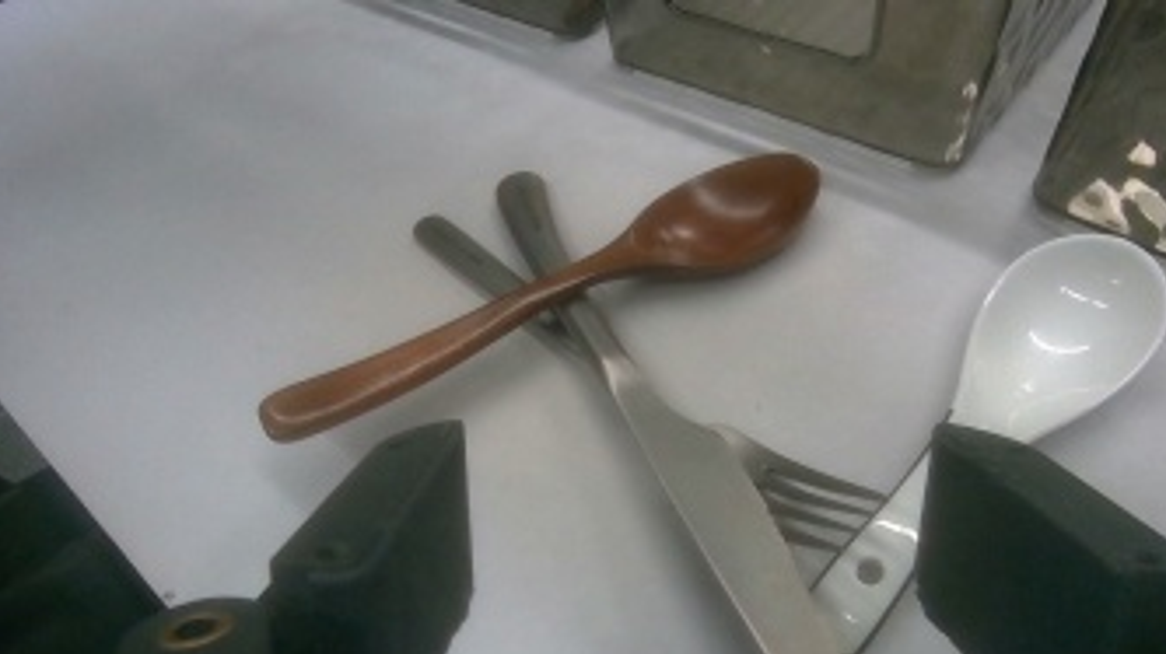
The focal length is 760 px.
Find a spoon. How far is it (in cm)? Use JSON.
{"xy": [726, 218], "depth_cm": 23.4}
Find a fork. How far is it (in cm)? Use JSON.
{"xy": [821, 505], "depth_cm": 19.2}
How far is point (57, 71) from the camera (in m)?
0.37
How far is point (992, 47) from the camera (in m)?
0.22
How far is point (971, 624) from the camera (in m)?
0.09
